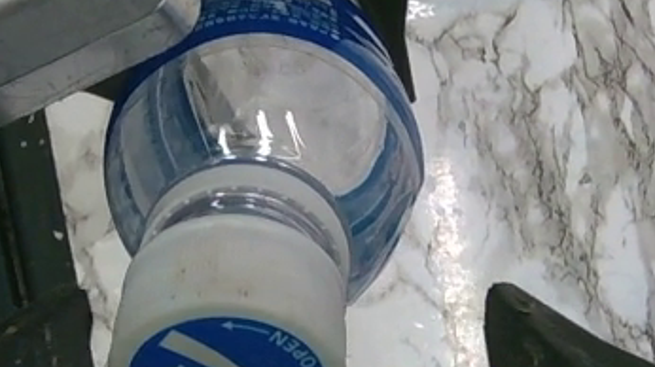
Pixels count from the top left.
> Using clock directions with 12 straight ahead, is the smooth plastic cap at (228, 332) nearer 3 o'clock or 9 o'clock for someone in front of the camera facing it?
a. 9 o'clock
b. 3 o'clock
b
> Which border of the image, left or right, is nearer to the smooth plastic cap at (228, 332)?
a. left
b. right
a
